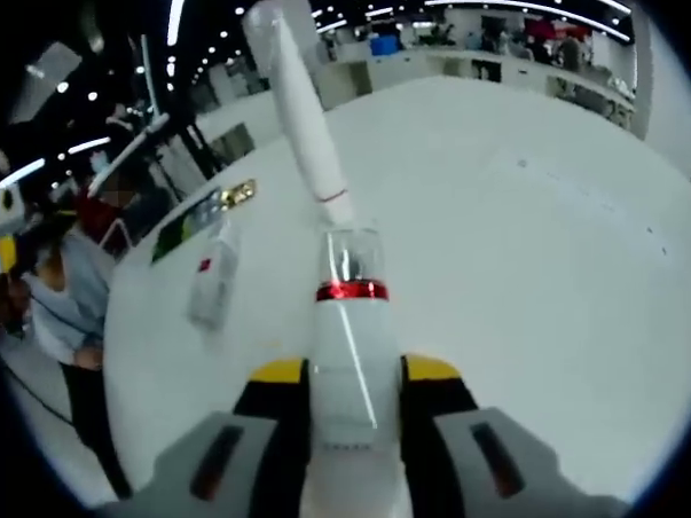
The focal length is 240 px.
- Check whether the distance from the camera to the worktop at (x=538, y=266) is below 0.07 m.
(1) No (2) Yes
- (1) No
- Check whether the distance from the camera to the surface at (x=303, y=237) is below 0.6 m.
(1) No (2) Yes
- (2) Yes
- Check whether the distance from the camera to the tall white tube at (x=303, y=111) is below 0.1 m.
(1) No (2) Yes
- (1) No
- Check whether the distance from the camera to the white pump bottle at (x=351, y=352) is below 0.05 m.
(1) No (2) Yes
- (1) No
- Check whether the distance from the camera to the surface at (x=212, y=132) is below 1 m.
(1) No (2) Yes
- (1) No
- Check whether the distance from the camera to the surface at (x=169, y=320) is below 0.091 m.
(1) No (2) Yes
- (1) No
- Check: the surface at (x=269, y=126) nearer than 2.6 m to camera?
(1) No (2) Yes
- (2) Yes
